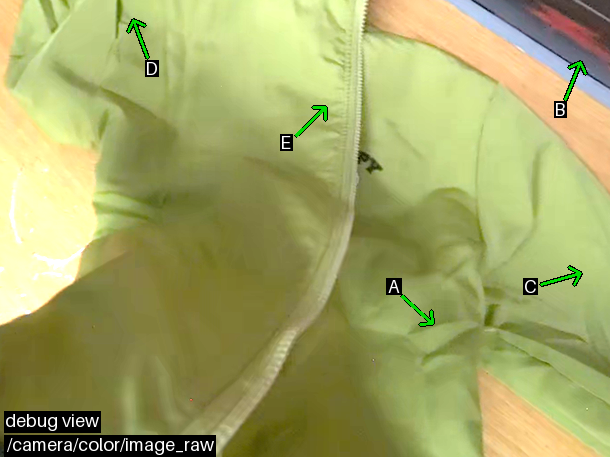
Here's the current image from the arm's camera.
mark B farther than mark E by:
4.8 inches
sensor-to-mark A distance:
13.3 inches
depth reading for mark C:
16.9 inches
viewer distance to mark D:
15.1 inches
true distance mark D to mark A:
13.4 inches
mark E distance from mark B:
11.3 inches
